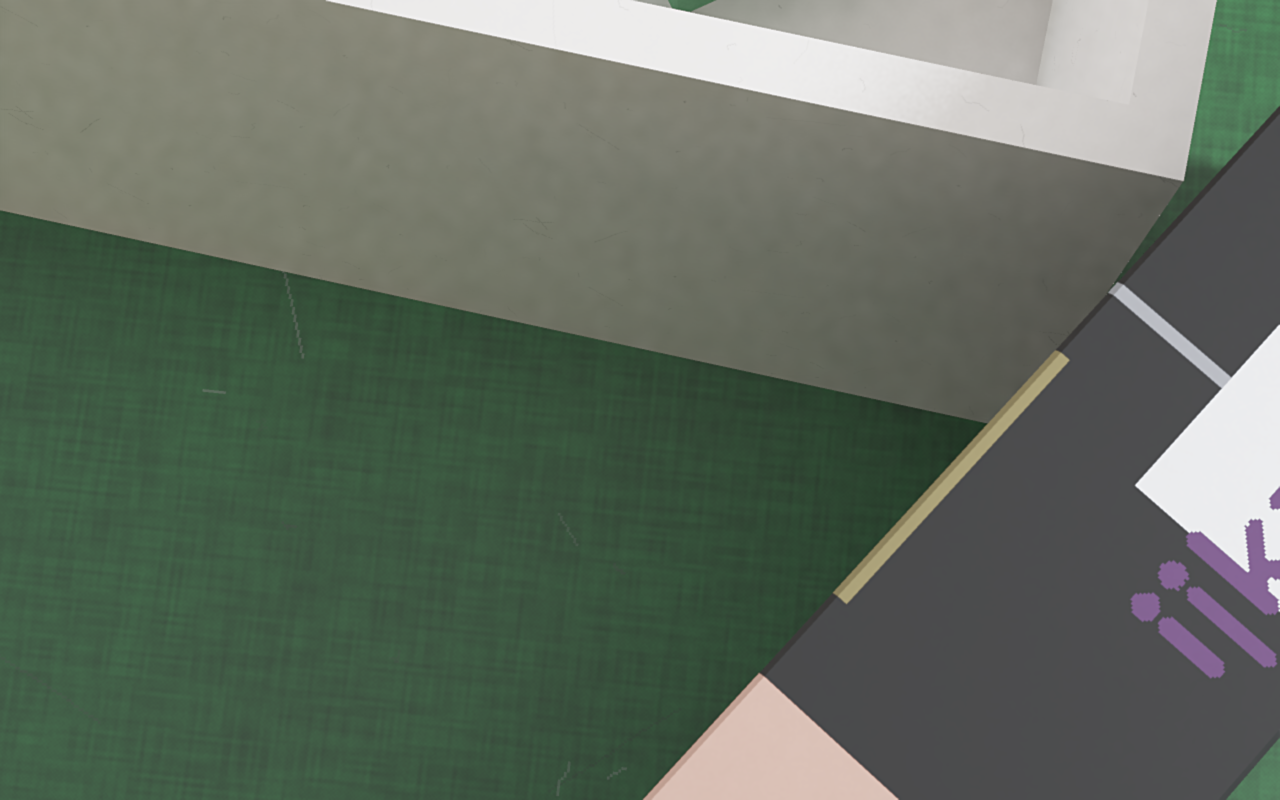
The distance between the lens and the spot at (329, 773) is 0.52 m.
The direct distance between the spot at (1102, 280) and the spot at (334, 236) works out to 0.16 m.
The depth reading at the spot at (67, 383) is 0.54 m.
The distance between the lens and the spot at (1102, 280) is 0.42 m.
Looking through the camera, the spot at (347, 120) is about 0.43 m away.
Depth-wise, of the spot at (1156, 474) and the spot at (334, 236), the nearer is the spot at (1156, 474).
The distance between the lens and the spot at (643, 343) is 0.54 m.
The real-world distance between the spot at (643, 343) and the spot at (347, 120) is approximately 0.12 m.
